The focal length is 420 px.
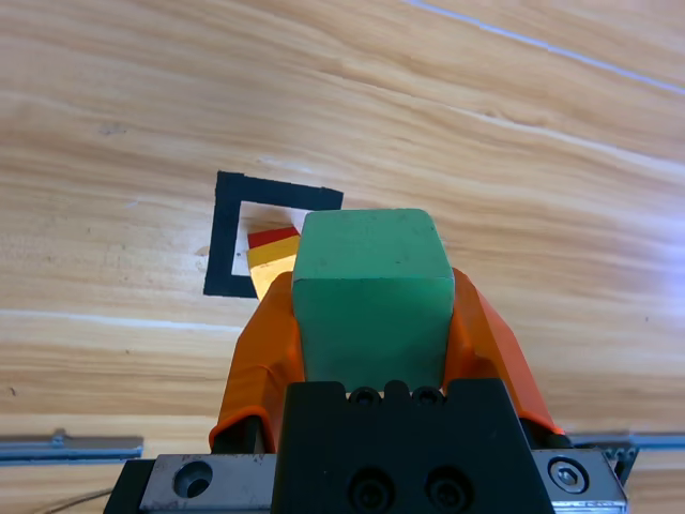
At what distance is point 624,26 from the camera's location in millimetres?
376

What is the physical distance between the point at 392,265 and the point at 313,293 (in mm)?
22

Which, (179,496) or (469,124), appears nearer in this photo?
(179,496)

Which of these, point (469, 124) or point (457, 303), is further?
point (469, 124)

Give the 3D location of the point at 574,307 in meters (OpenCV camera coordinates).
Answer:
(0.256, 0.052, 0.461)

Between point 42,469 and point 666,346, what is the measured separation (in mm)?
687

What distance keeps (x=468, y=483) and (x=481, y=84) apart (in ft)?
1.194

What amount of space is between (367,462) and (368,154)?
0.312m

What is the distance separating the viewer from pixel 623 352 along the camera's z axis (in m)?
0.503

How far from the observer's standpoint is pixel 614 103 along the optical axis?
398 millimetres

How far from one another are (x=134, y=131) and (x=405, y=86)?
211 millimetres

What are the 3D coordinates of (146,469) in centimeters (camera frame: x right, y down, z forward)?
(-3.5, 3.8, 7.5)

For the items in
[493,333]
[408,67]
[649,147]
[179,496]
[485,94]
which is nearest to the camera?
[179,496]

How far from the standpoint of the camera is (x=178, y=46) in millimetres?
295

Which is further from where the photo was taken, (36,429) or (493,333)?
(36,429)

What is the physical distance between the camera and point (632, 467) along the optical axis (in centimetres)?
56.9

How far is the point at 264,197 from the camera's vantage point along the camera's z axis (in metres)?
0.341

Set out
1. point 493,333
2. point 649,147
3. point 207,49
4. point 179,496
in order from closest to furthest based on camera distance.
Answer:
point 179,496, point 493,333, point 207,49, point 649,147

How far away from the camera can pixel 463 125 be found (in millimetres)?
366

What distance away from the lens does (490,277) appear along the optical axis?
1.379ft

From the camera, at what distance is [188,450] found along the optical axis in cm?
39.1

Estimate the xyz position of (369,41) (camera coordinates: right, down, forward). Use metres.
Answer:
(0.022, -0.171, 0.326)

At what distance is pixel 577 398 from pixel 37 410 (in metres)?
0.563
